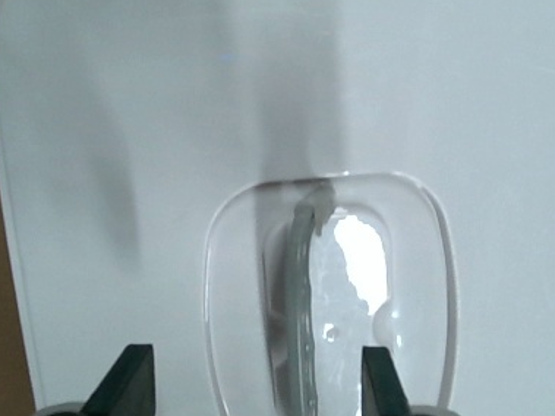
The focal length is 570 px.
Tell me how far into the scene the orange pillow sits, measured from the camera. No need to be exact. not found
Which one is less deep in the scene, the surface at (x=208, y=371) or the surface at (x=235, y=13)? the surface at (x=235, y=13)
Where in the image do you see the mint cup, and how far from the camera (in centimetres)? not in the image
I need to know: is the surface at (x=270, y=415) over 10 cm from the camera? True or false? true
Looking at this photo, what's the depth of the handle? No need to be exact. 21 cm
